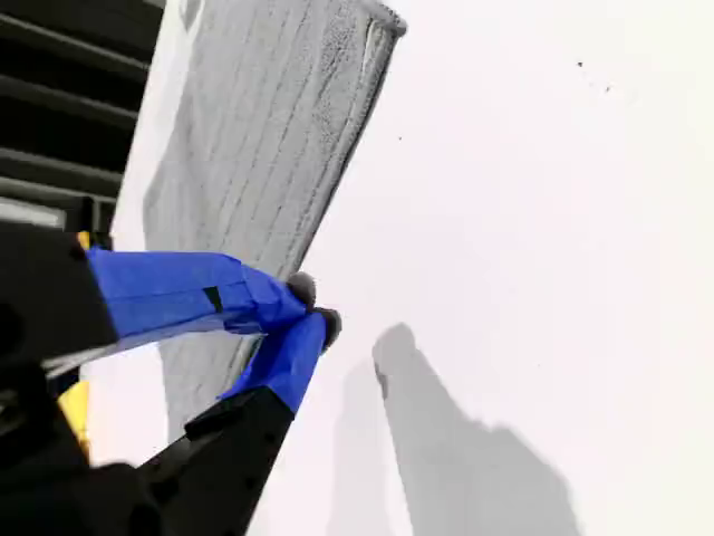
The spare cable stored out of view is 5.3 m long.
Operator: Depth estimate for the point at 337,452, please.
Robot: Looking through the camera, the point at 337,452 is about 18.4 centimeters away.
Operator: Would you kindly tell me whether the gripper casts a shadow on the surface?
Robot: Yes, it does
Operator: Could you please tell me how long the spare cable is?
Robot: The spare cable is 5.3 m long.
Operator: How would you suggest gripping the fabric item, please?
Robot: Pinch it gently by an edge
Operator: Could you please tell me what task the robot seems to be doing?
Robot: Handling or folding a cloth
